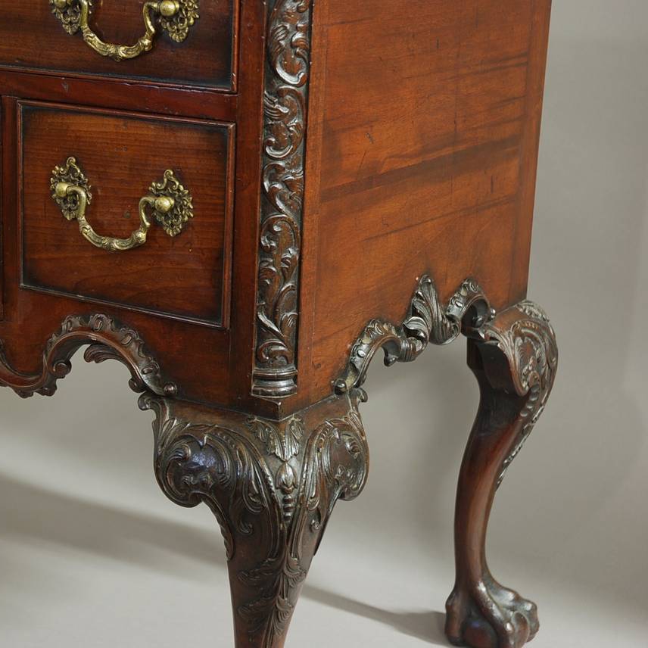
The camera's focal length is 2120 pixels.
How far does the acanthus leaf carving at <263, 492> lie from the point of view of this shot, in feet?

The acanthus leaf carving at <263, 492> is at a depth of 6 feet.

